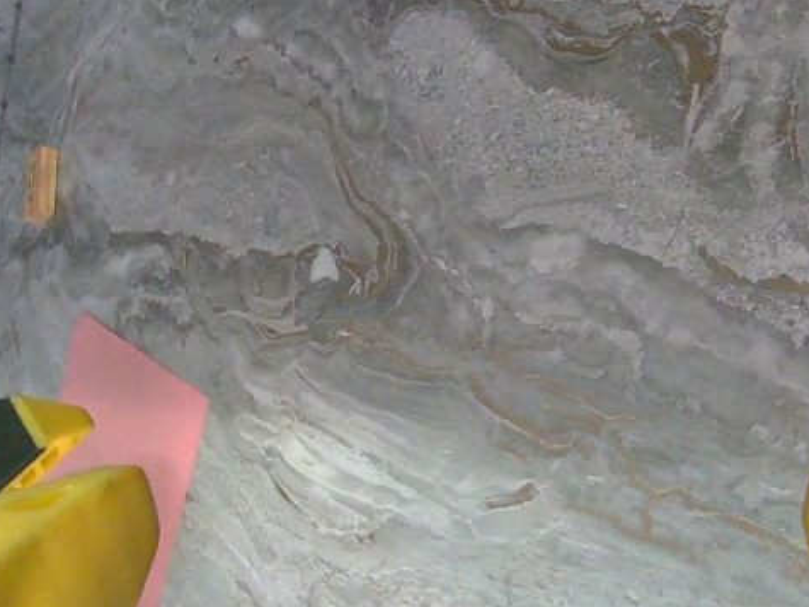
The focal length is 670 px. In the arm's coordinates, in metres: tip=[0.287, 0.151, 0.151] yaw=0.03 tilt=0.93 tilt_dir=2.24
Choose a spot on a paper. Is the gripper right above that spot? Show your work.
Paper: pixel (149, 416)
Spot straight below the gripper: (767, 448)
Offset right in the image ≈ -0.367 m
Offset up in the image ≈ 0.015 m
Image right, in the arm's axes = (cos(yaw), sin(yaw)) = (cos(0.03), sin(0.03)) = (1.000, 0.030)
Image up, in the arm's axes = (-sin(yaw), cos(yaw)) = (-0.030, 1.000)
Move = offset right × image right + offset up × image up = -0.367 × (1.000, 0.030) + 0.015 × (-0.030, 1.000) = (-0.367, 0.004) m
New position = tip + move = (0.287, 0.151) + (-0.367, 0.004) = (-0.080, 0.155) m
Distance to move = √((-0.367)² + 0.004²) = 0.367 m
Lined up (within 0.02 m)? 0.367 ≥ 0.02, so no
